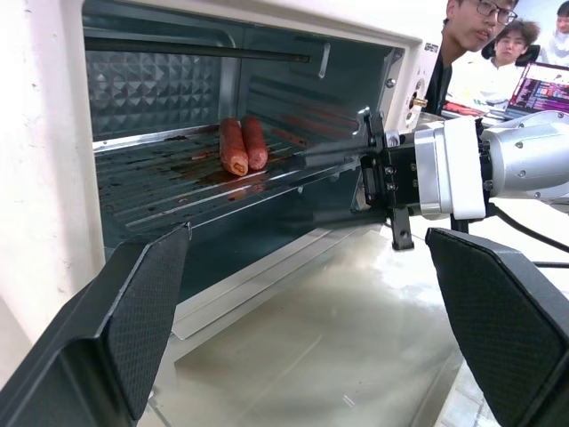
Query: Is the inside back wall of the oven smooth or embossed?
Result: Embossed
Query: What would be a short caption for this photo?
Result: Robot arm at an open toaster oven
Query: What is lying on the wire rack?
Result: Two sausages
Query: Does the silvery ribbed sausage tray seen at x=223, y=183 appear closer to the camera than the spot at x=300, y=142 in this picture?
Result: Yes
